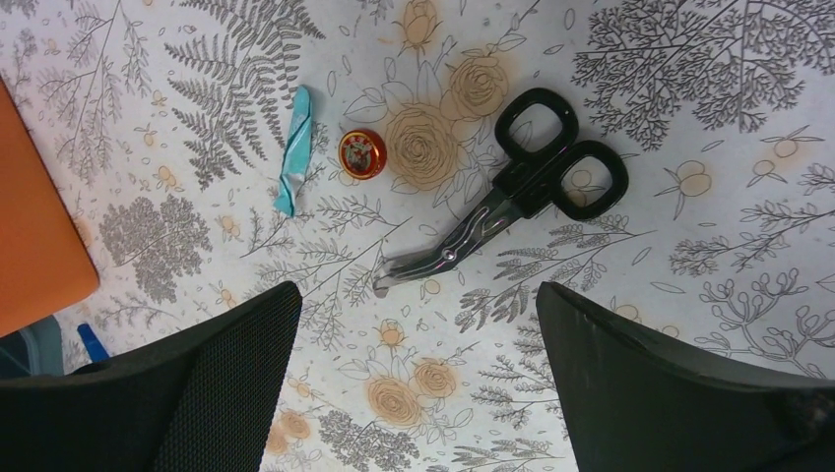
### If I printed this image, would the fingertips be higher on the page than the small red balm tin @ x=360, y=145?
no

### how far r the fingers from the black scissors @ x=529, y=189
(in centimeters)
8 centimeters

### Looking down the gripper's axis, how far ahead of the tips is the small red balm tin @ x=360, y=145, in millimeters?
94 millimeters

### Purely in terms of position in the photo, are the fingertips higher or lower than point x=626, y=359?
higher

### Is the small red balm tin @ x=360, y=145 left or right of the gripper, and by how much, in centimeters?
left: 3 centimeters

